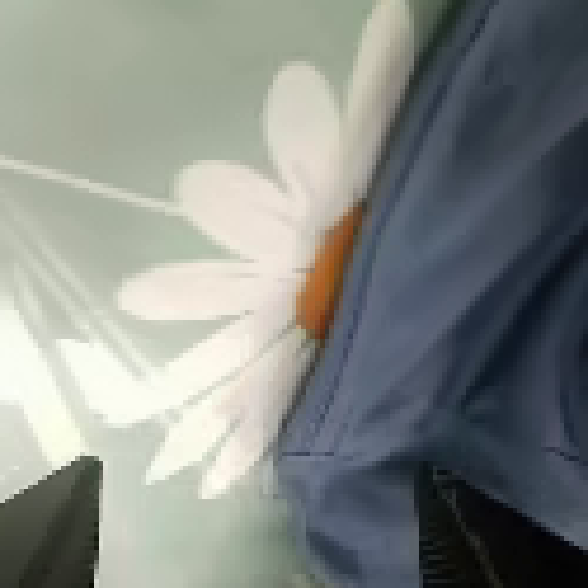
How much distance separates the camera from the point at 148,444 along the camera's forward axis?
0.720 feet

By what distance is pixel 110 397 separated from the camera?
20.5cm

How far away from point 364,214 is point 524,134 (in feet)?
0.127

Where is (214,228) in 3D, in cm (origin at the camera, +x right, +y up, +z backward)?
(-1.4, 1.1, -19.6)

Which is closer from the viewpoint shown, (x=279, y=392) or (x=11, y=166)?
(x=11, y=166)

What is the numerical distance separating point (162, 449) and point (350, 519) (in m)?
0.072

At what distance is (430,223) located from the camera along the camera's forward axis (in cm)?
23.0

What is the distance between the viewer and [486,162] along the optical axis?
0.750 feet

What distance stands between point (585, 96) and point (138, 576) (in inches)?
5.48

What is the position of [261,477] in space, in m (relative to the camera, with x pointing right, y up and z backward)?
(-0.007, -0.041, -0.252)

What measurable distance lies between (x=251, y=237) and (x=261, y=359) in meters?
0.033

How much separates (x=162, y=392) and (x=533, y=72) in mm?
95

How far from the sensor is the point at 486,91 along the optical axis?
0.714 feet

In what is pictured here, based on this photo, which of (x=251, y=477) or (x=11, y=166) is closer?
(x=11, y=166)

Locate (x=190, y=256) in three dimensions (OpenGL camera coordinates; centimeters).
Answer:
(-1.8, 0.7, -19.6)

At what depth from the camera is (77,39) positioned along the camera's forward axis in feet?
0.518

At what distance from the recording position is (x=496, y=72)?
0.216m

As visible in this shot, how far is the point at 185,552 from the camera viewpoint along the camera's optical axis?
251mm

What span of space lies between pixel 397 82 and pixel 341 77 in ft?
0.046

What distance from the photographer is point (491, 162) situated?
9.03 inches

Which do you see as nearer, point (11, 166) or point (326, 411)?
point (11, 166)
